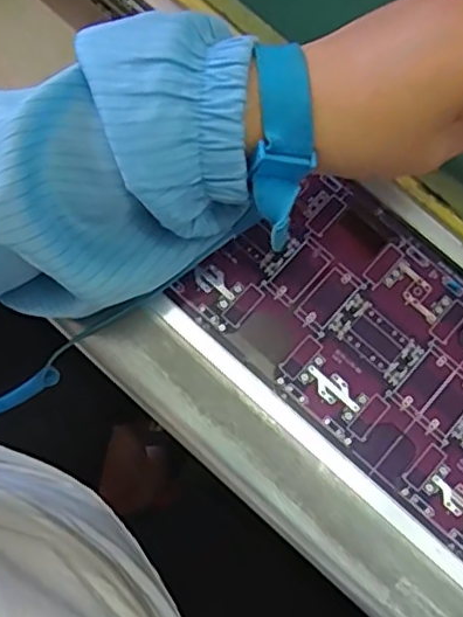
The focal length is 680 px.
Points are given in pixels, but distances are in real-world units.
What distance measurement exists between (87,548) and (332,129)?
28.5 centimetres

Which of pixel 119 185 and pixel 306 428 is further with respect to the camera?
pixel 306 428

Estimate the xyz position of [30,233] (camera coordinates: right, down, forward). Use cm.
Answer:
(-7.6, -2.9, 25.9)

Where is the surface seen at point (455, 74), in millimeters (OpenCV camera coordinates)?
(84, -88, 252)

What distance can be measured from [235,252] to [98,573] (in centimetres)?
19.6

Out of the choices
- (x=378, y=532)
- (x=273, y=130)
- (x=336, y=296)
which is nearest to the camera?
(x=273, y=130)

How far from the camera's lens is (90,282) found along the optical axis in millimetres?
282

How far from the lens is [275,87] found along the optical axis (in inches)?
10.33

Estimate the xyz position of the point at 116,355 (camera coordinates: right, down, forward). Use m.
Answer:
(-0.056, 0.023, 0.332)

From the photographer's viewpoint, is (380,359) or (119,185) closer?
(119,185)

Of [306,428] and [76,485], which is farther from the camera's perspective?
[76,485]

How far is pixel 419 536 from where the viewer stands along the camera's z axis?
325 mm

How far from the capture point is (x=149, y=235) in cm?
31.1

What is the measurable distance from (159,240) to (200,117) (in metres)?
0.073

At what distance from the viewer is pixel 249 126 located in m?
0.258

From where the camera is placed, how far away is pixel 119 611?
1.194 ft

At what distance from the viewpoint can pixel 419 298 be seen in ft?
1.165

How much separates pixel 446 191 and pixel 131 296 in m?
0.171

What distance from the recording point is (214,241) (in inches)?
12.52

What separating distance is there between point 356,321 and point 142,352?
0.365 ft

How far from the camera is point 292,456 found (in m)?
0.324

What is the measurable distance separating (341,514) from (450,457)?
0.067 m

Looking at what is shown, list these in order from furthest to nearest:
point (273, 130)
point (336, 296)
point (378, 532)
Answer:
point (336, 296)
point (378, 532)
point (273, 130)
